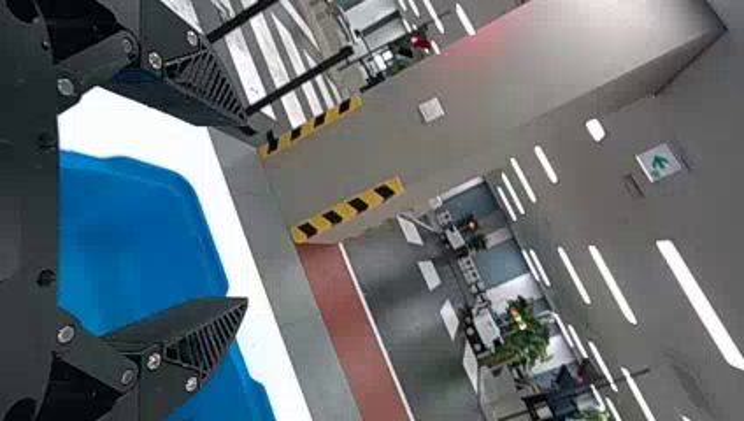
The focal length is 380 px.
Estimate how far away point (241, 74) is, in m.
3.024
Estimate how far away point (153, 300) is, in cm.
33.8
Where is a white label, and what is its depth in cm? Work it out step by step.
Position in the image: (660, 164)
Opposite edges: (644, 170), (672, 156)
Size in pixels = √((672 - 644)² + (170 - 156)²) = 31 px
True size ≈ 22.1 cm
Distance from the camera = focal length × true size / size in pixels = 380 × 22.1 / 31 = 270.9 cm
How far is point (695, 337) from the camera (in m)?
4.128
